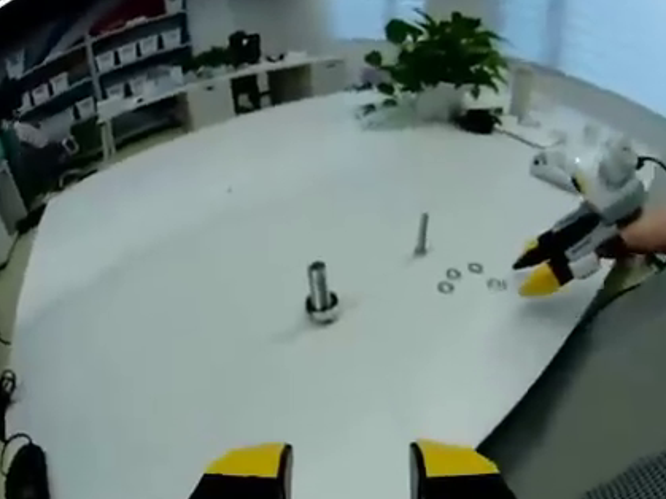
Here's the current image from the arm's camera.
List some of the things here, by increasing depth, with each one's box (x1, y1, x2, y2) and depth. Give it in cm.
silver metal bolt: [308, 261, 331, 311]; 34.0 cm
green potted plant: [366, 10, 507, 119]; 75.1 cm
white desk: [97, 56, 345, 159]; 236.8 cm
green potted plant: [183, 46, 232, 76]; 249.4 cm
black office chair: [229, 30, 269, 114]; 279.0 cm

